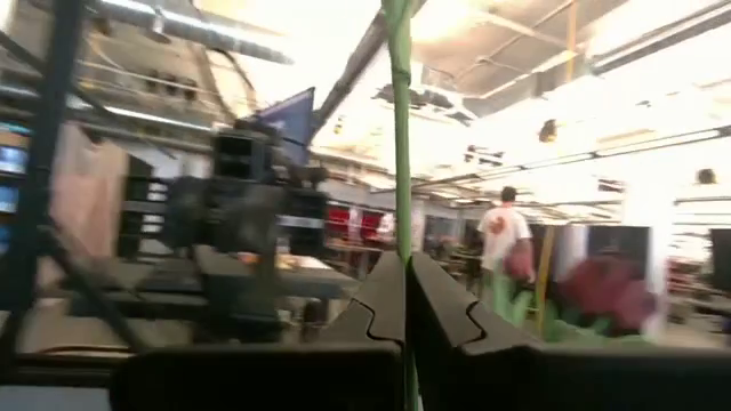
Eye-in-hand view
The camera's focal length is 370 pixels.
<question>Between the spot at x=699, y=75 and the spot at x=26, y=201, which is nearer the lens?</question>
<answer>the spot at x=26, y=201</answer>
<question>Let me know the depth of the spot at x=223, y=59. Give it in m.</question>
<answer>3.3 m</answer>
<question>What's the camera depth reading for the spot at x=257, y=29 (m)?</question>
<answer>3.0 m</answer>
